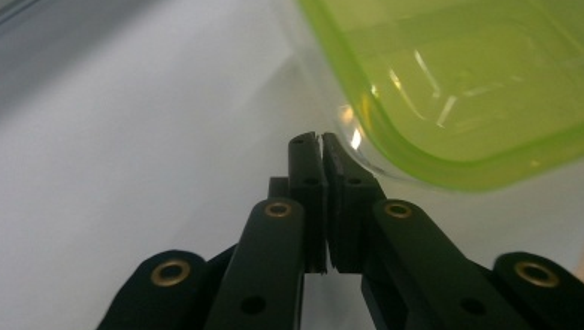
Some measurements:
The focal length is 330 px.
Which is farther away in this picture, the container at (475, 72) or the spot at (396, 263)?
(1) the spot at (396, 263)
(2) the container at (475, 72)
(2)
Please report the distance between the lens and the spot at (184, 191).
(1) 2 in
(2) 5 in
(2)
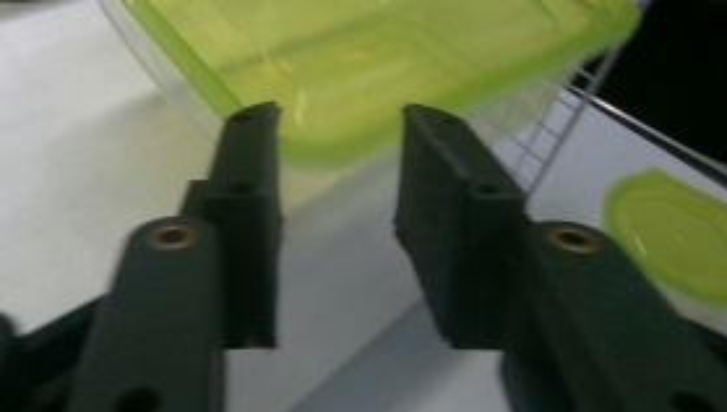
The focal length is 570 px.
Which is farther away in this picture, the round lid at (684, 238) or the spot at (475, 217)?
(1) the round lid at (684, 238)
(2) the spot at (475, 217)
(1)
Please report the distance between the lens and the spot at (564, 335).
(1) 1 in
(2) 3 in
(2)
